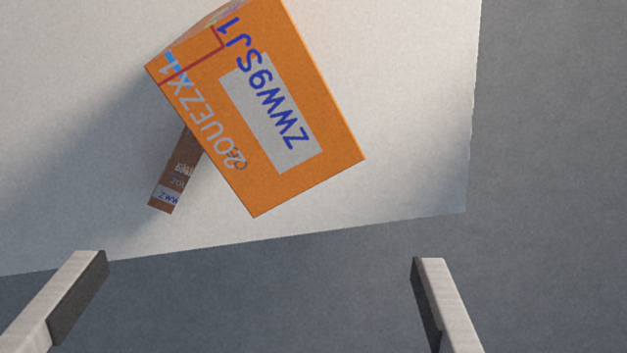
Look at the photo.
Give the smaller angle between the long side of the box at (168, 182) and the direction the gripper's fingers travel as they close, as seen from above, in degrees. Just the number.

60

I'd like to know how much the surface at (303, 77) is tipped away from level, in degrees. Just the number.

0

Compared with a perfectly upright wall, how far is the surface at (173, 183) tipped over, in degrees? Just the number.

90

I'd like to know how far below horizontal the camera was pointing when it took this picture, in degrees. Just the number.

64

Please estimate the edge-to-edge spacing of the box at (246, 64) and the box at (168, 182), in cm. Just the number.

5.0

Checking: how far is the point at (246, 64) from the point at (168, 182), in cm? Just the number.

22.8

